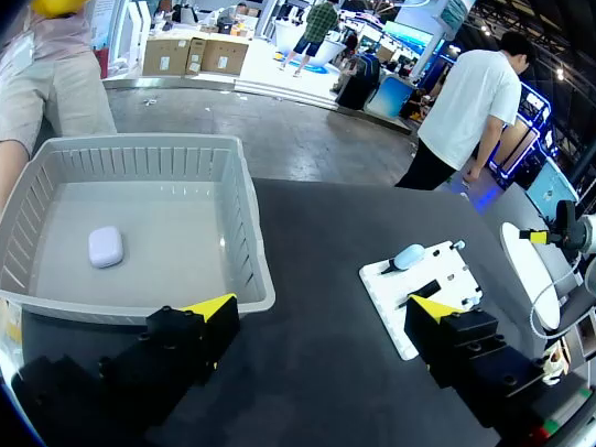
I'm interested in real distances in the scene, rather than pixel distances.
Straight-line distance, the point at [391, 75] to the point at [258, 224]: 3.2 metres.
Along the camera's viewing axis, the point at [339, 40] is 3.5 metres out.
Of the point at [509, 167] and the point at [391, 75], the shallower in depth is the point at [391, 75].
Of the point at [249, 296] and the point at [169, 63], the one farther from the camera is the point at [169, 63].
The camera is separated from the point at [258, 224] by 0.2 metres.
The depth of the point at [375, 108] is 2.9 metres.
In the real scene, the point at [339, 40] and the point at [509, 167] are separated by 4.4 metres, point to point.
